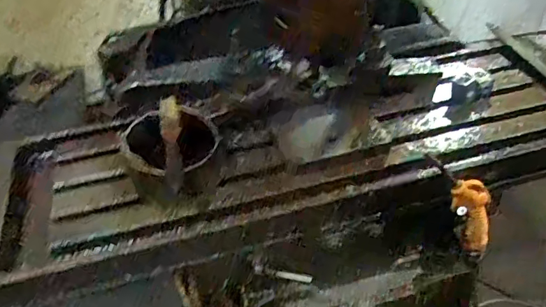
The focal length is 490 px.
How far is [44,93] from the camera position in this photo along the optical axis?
1.607 meters

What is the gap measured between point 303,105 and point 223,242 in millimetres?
204

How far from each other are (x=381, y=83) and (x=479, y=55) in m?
0.209

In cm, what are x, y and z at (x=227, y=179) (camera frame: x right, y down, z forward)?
(-5.2, 3.0, 57.5)

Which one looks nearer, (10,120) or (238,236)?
(238,236)

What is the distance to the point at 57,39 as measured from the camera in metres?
1.748

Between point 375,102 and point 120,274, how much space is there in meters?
0.380

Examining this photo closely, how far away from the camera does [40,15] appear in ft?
5.545

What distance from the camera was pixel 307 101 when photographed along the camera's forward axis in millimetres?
634

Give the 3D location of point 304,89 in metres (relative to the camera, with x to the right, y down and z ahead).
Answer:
(0.041, -0.082, 0.634)

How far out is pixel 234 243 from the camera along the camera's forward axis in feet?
1.825

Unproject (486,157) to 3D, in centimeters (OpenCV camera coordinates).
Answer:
(25.3, 0.4, 57.6)

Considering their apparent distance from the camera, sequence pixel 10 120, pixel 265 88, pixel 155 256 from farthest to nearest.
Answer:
1. pixel 10 120
2. pixel 265 88
3. pixel 155 256

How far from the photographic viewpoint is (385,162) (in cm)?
58.5

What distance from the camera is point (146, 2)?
1.769 m

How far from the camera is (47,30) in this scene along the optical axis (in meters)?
1.707

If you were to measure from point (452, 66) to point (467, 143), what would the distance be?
16.0cm

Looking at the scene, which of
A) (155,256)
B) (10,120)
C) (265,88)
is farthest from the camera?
(10,120)

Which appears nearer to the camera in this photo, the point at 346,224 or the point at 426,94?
the point at 346,224

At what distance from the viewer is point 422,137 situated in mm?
620

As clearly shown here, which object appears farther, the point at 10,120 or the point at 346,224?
the point at 10,120

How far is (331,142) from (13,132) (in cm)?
121.3

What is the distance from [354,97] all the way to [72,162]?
367mm
